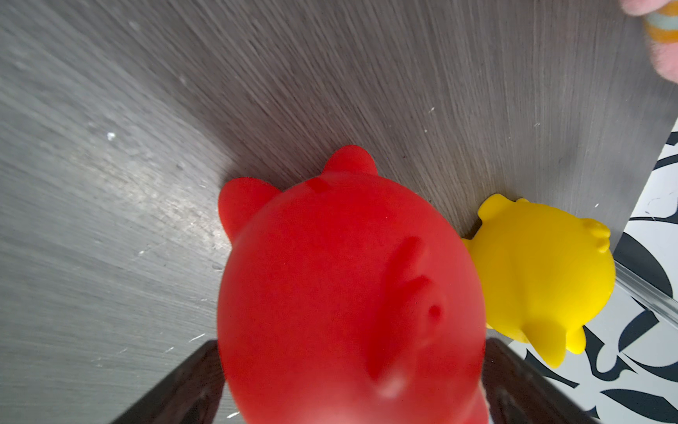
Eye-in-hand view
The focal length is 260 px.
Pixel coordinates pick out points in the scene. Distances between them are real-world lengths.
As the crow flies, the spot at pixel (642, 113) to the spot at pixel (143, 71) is 424 mm.
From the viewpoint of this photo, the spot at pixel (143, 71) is 95 mm away.
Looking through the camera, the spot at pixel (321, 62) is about 116 mm away.
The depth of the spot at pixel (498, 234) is 215 mm.
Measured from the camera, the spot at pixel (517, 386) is 74 mm away.
